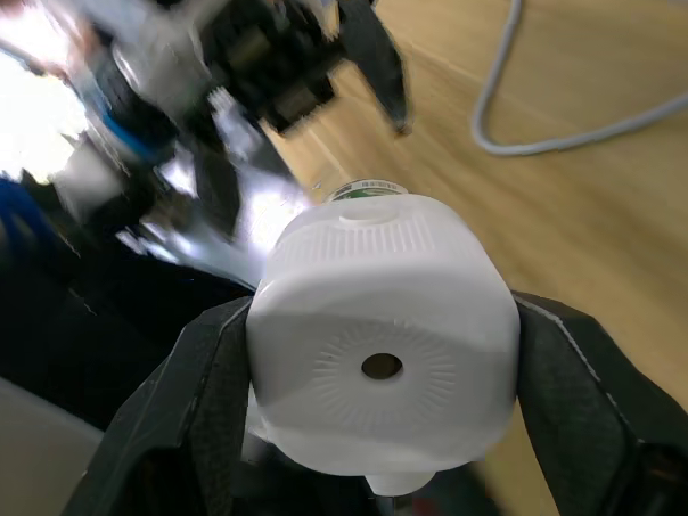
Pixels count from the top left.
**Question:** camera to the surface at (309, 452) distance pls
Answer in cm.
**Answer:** ~10.7 cm

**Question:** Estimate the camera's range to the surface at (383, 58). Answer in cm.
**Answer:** ~17.4 cm

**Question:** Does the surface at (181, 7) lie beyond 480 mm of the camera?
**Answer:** No

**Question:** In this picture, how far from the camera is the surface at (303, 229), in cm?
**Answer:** ~10.5 cm

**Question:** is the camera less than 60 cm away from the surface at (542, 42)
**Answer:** Yes

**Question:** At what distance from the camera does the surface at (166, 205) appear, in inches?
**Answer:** ~13.9 in

